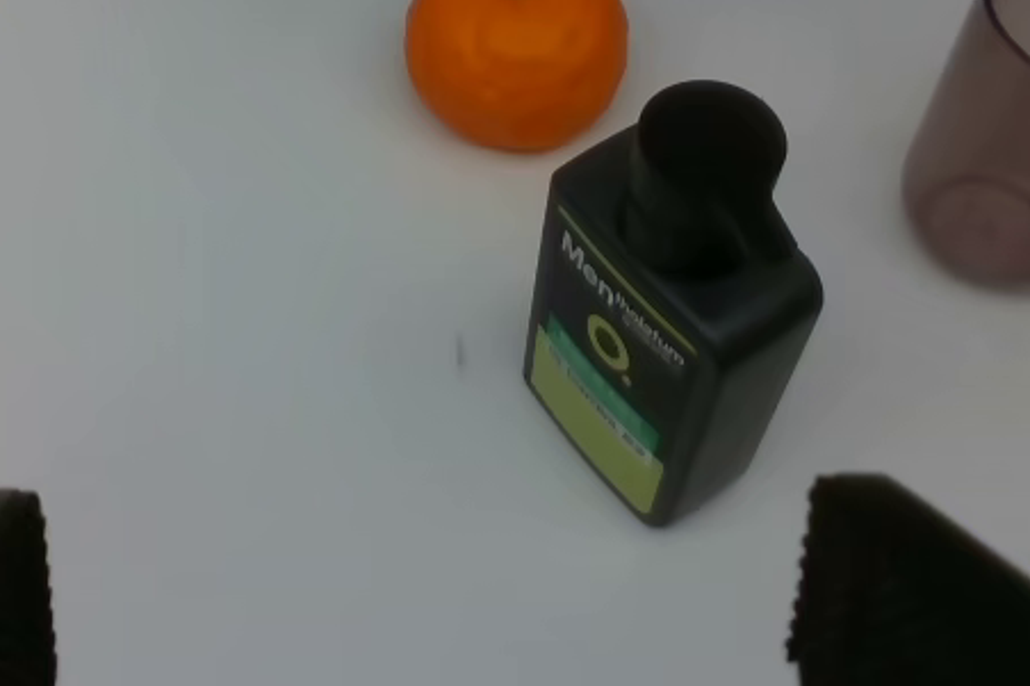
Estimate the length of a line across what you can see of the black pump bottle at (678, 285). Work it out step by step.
Actual size ≈ 8.1 cm
Endpoints: (579, 156), (773, 409)
Apparent size = sqrt((773 - 579)^2 + (409 - 156)^2) = 319 px
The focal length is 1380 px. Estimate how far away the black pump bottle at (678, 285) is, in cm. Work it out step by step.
Distance = focal length * actual size / apparent size = 1380 * 8.1 / 319 = 35.0 cm
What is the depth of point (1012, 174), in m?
0.387
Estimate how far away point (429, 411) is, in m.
0.408
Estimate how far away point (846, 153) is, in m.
0.469
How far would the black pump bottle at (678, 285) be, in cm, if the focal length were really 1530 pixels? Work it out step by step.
Distance = focal length * actual size / apparent size = 1530 * 8.1 / 319 = 38.8 cm
